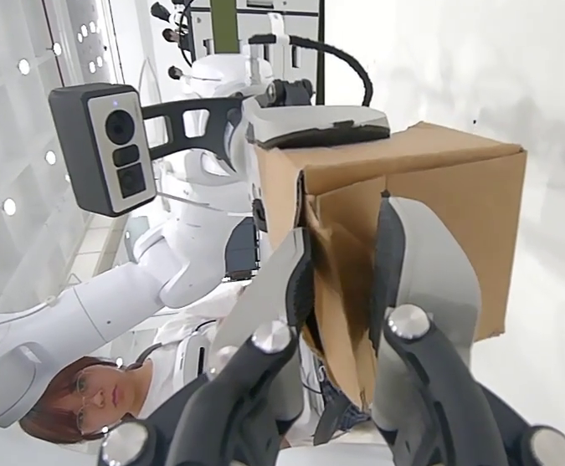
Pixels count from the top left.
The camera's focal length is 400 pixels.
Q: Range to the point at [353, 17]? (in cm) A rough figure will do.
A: 48 centimeters
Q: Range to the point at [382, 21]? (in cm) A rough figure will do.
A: 40 centimeters
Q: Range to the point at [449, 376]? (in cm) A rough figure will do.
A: 7 centimeters
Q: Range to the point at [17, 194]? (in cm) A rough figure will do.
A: 538 centimeters
